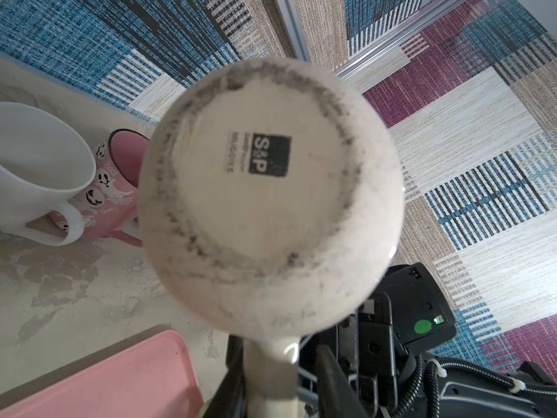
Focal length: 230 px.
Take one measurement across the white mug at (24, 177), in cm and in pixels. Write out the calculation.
Real size ≈ 11.7 cm
Opposite edges: (13, 233), (38, 108)
Apparent size = √((38 − 13)² + (233 − 108)²) = 127 px
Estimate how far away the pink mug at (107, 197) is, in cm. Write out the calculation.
Real size ≈ 12.5 cm
Opposite edges: (105, 237), (111, 134)
Apparent size = √((111 − 105)² + (237 − 134)²) = 103 px
Depth = focal length × real size ÷ apparent size = 230 × 12.5 ÷ 103 = 27.9 cm
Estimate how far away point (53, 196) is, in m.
0.201
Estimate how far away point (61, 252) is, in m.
0.271
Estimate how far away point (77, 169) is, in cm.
24.0
